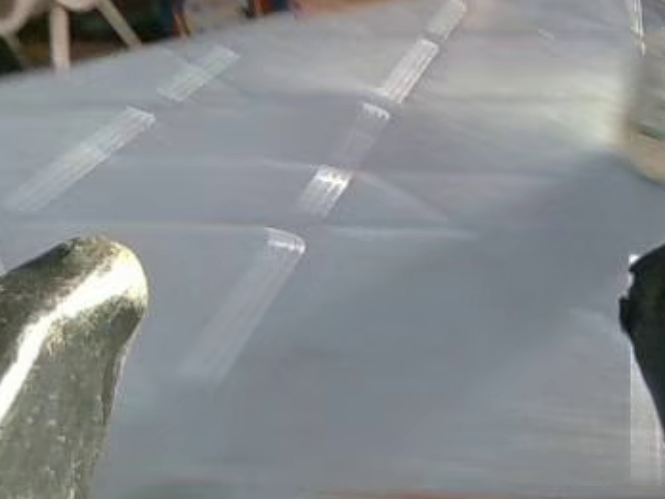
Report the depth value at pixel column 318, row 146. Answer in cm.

30.2 centimeters

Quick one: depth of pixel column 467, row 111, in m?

0.328 meters

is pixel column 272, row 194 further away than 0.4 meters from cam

No

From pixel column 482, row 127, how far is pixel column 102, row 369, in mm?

251 millimeters

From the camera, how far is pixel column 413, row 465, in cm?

15.8 centimeters

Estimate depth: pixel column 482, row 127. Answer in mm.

315 millimeters

